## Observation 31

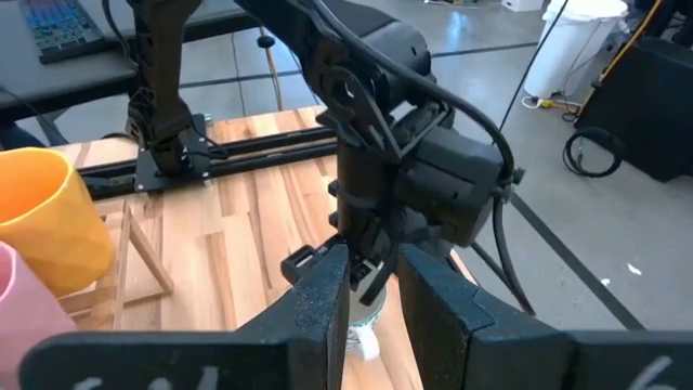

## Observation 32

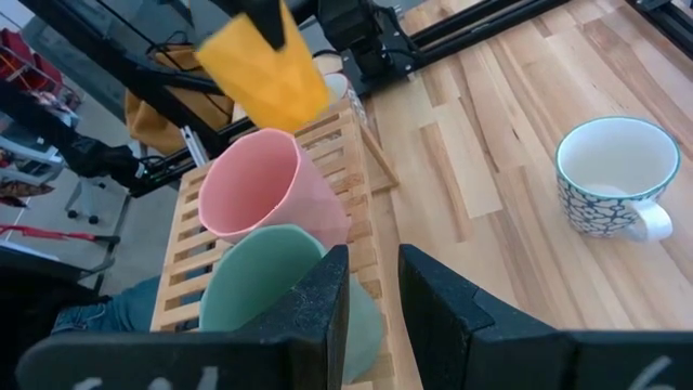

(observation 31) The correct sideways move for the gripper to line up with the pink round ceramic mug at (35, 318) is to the left.
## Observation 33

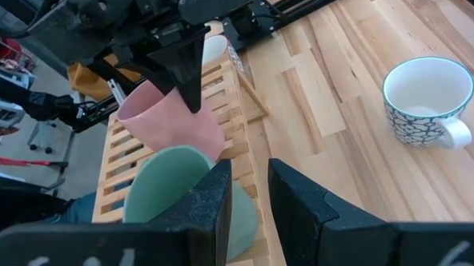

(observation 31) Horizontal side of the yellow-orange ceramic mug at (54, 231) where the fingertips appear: right
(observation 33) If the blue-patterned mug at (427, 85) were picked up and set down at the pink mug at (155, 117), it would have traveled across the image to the left.
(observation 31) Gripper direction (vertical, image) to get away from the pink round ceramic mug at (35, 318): up.
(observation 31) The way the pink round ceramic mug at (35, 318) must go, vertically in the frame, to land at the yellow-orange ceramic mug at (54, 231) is up.
